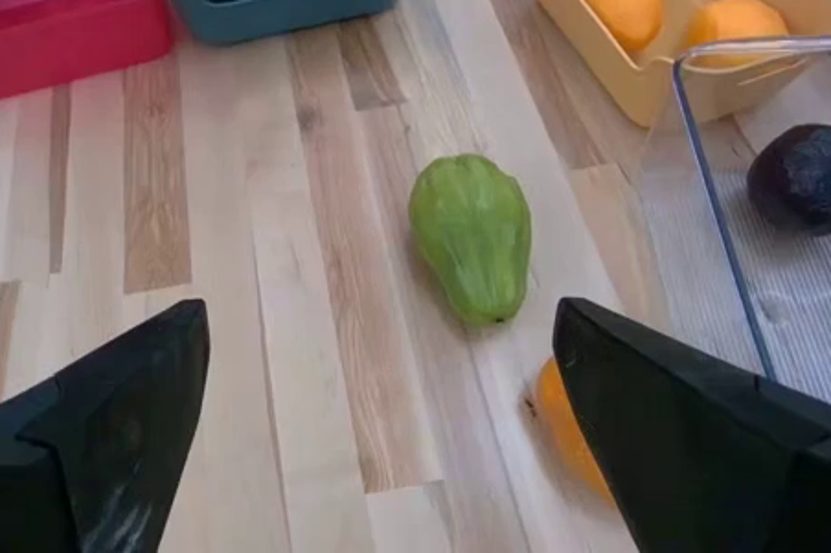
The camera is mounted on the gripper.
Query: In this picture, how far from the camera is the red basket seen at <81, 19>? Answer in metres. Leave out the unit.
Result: 0.438
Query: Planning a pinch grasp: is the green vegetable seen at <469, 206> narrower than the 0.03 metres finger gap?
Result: No
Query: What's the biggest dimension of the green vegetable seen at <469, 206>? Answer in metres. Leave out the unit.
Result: 0.098
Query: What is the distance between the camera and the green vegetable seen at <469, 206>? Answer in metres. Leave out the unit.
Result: 0.346
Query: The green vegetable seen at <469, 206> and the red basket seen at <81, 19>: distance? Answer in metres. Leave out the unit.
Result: 0.312
